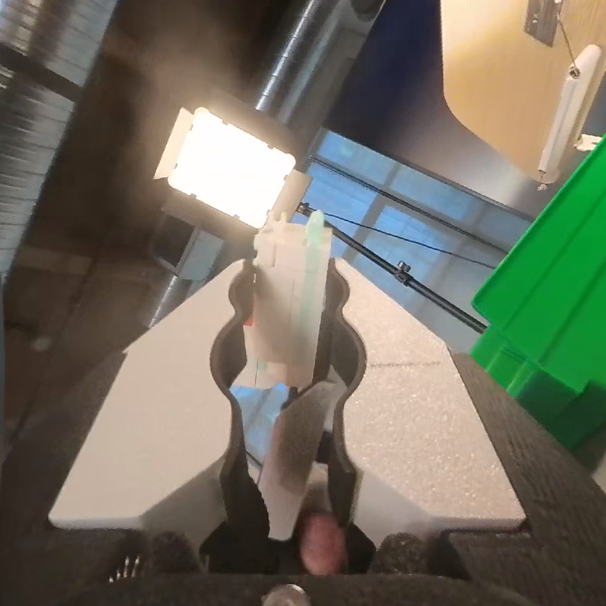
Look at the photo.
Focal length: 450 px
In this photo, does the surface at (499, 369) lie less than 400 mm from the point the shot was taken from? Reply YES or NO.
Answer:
NO
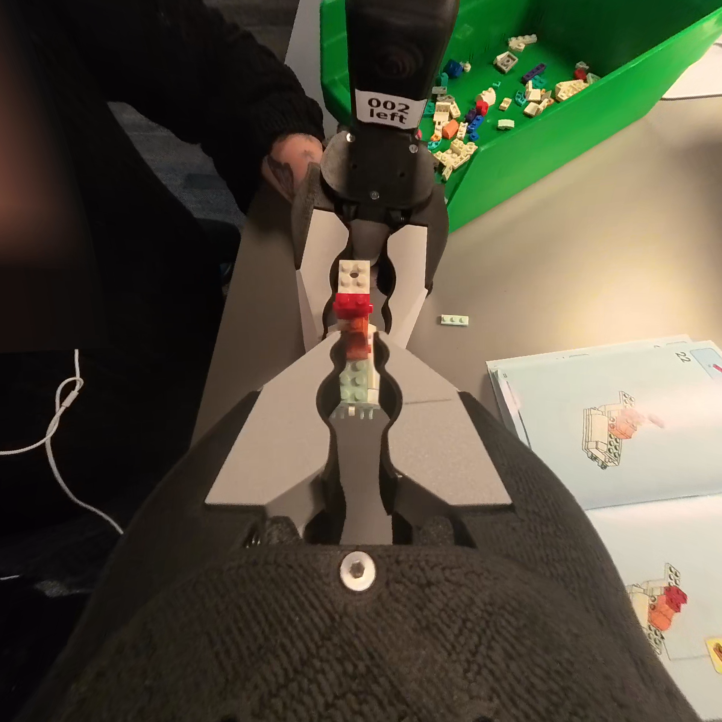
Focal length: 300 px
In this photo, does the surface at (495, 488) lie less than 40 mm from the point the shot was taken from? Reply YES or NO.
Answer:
NO
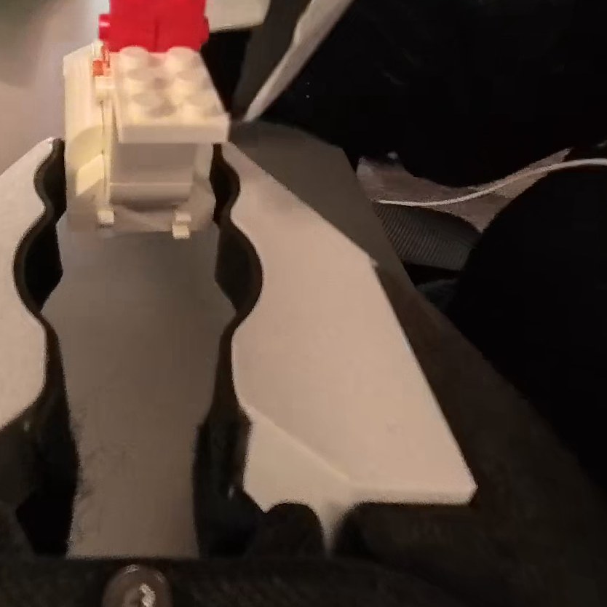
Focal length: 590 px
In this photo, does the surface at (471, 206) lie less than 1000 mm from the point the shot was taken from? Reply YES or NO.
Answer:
YES
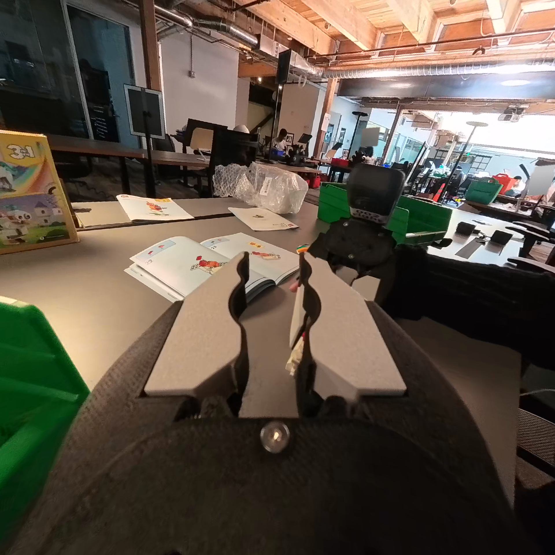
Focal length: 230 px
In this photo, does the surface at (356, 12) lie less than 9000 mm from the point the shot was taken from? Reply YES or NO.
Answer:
YES
